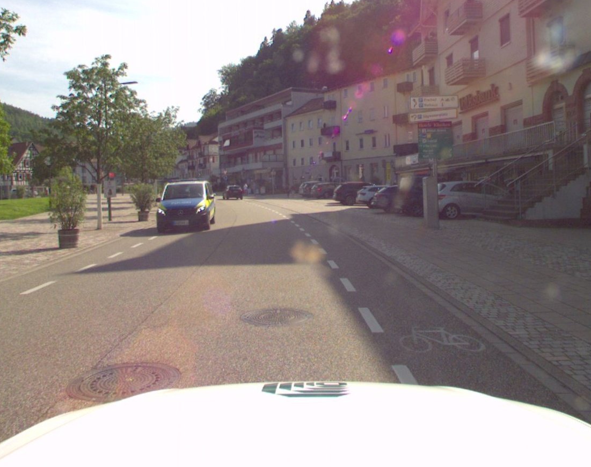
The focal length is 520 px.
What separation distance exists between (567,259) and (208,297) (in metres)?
6.81

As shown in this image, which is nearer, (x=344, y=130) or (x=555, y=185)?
(x=555, y=185)

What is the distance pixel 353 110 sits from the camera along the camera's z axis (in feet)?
232

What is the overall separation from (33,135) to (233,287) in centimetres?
1688

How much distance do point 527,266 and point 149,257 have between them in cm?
799

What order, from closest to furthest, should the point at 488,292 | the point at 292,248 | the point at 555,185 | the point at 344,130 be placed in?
the point at 488,292 → the point at 292,248 → the point at 555,185 → the point at 344,130

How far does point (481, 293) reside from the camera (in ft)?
24.0

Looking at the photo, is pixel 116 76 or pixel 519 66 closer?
pixel 116 76

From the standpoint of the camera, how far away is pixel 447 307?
6.64 m

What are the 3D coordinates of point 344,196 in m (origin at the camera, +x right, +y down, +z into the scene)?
(3.60, -2.74, 37.81)

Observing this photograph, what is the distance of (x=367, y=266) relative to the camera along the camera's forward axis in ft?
32.5

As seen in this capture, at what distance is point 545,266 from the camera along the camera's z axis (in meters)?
9.23

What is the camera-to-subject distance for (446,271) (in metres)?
9.21

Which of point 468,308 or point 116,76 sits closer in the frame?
point 468,308

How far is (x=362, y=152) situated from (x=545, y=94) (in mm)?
45981

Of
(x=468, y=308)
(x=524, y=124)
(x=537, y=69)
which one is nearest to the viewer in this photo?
(x=468, y=308)

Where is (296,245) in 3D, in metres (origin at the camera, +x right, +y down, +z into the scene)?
(0.03, 0.28, 13.64)

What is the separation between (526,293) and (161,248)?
944 cm

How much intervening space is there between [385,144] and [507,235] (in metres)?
53.5

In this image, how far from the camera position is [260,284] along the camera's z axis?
8299 mm

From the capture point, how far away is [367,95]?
68007 millimetres

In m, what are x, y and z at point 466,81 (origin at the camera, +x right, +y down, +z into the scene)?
(10.70, -9.43, 31.74)

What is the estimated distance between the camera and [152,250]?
13569 millimetres
